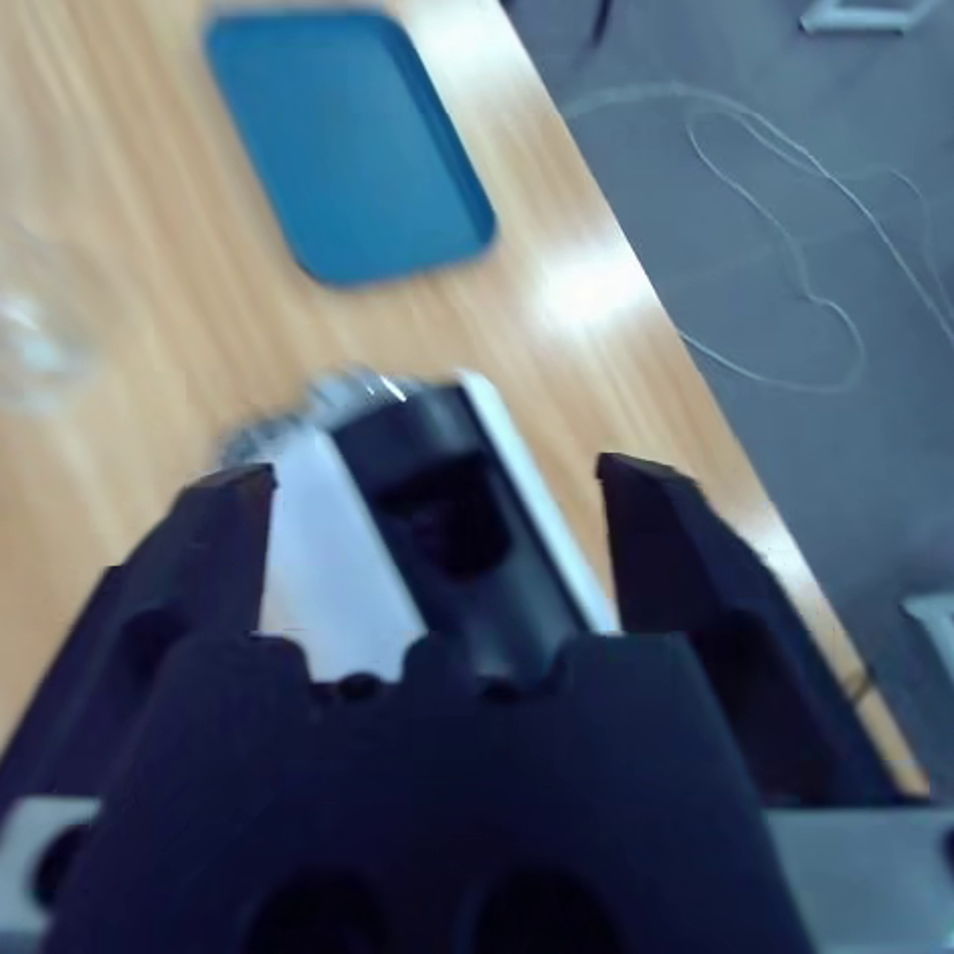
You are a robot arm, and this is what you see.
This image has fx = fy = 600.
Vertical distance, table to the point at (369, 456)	22 cm
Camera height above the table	38 cm
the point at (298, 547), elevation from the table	20 cm
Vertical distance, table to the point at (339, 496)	22 cm
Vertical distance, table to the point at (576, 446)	0 cm
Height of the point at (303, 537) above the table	20 cm
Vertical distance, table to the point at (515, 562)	22 cm
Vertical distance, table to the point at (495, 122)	0 cm
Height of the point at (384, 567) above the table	22 cm
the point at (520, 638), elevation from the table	22 cm
